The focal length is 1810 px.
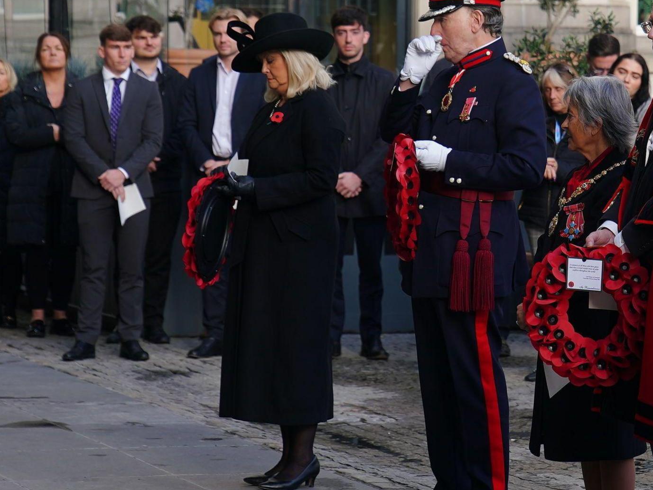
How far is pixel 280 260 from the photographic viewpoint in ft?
24.3

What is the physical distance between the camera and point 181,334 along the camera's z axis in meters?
12.4

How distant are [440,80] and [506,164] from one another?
48 centimetres

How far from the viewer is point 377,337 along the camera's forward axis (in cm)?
1142

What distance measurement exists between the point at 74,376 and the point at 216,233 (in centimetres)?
334

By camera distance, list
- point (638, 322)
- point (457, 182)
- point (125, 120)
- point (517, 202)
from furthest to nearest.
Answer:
point (125, 120), point (517, 202), point (457, 182), point (638, 322)

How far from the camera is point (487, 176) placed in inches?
262

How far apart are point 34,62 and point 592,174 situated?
25.7ft

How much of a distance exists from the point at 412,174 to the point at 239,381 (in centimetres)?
124

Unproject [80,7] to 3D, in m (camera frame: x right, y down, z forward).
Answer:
(-1.84, -1.78, 13.77)

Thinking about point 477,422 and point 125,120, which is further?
point 125,120

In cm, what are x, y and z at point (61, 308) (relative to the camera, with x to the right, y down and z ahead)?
(-178, 43, 1250)

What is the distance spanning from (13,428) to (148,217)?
2934 millimetres

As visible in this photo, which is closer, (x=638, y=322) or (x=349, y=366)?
(x=638, y=322)

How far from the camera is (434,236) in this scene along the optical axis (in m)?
6.77

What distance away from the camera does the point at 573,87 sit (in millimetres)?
6164

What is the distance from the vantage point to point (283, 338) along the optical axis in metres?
7.34

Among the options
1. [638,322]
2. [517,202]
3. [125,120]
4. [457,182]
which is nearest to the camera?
[638,322]

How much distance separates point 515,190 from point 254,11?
7.09m

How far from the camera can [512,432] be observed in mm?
9059

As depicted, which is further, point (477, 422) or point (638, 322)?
point (477, 422)

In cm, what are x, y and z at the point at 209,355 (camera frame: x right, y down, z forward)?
(-72, 69, 1139)

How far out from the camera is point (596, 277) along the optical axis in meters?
5.62
